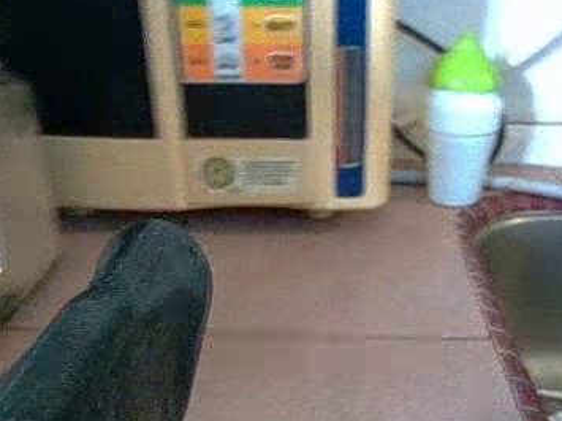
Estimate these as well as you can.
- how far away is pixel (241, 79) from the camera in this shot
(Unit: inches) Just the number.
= 14.1
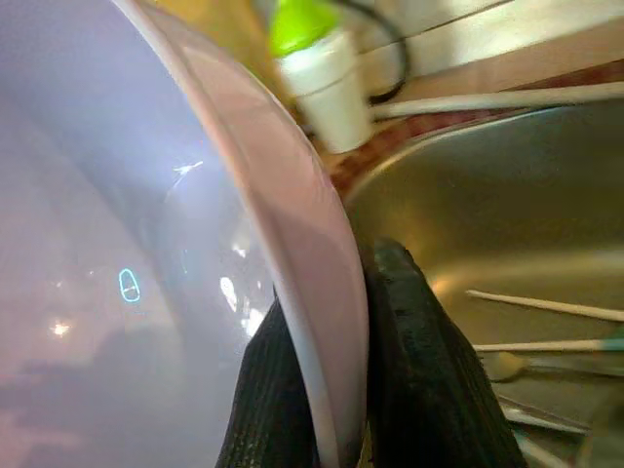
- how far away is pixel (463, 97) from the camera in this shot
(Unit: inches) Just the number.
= 10.5
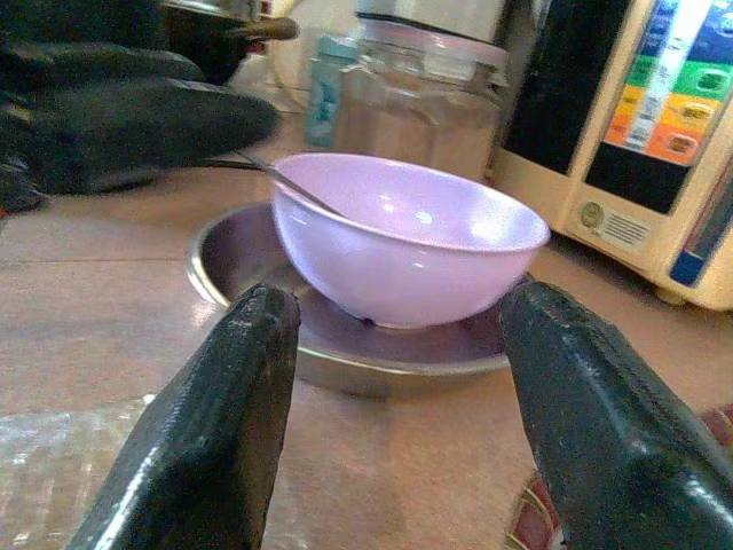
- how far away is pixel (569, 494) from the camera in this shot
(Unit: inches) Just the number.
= 2.9
